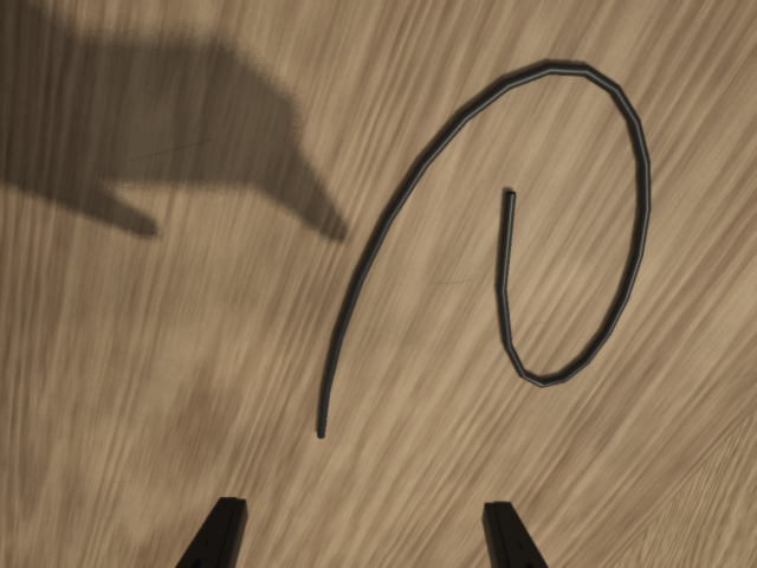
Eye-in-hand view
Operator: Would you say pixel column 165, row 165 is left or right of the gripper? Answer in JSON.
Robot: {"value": "left"}
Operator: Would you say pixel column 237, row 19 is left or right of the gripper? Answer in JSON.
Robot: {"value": "left"}
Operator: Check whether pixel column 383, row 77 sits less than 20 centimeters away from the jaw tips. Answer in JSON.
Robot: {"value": true}
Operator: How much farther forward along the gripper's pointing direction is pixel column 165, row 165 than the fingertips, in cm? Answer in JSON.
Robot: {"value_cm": 9.5}
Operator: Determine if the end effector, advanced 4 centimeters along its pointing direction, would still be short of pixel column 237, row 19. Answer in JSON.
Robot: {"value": true}
